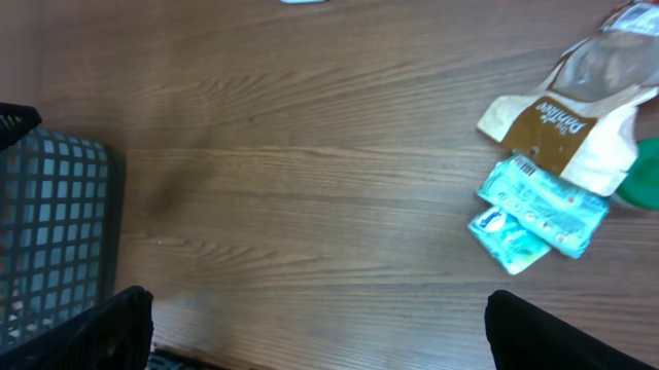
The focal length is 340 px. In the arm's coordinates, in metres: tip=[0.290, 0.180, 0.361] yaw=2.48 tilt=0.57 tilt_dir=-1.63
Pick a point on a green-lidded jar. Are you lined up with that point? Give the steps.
Green-lidded jar: at (636, 191)
Spot straight below the gripper: (424, 219)
Offset right in the picture ≈ 0.190 m
Offset up in the picture ≈ 0.035 m
Picture right, in the arm's axes = (cos(yaw), sin(yaw)) = (cos(2.48), sin(2.48)) = (-0.789, 0.614)
Picture up, in the arm's axes = (-sin(yaw), cos(yaw)) = (-0.614, -0.789)
Move = offset right * picture right + offset up * picture up = 0.190 * (-0.789, 0.614) + 0.035 * (-0.614, -0.789) = (-0.171, 0.089) m
Goal = tip + move = (0.290, 0.180) + (-0.171, 0.089) = (0.119, 0.269) m
Length of the move = sqrt((-0.171)^2 + 0.089^2) = 0.193 m
Lined up (within 0.02 m)? 0.193 >= 0.02, so no
